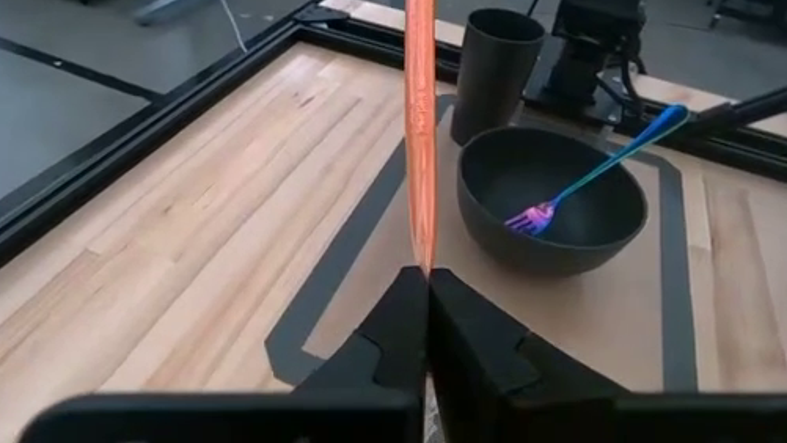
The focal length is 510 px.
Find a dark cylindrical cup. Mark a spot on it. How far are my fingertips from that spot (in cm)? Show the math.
Where the fingertips would meet: at (430, 296), depth: about 11.0 cm
Dark cylindrical cup: at (497, 73), depth: about 47.9 cm
Ahead = object depth - fingertip depth = 47.9 - 11.0 = 36.9 cm
Right of the fingertips: about 9.8 cm
Down from the fingertips: about -14.6 cm
Distance = sqrt(ahead^2 + right^2 + down^2) = sqrt(36.9^2 + 9.8^2 + (-14.6)^2) = 40.9 cm
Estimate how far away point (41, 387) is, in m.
0.316
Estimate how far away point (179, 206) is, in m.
0.444
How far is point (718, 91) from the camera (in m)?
2.654
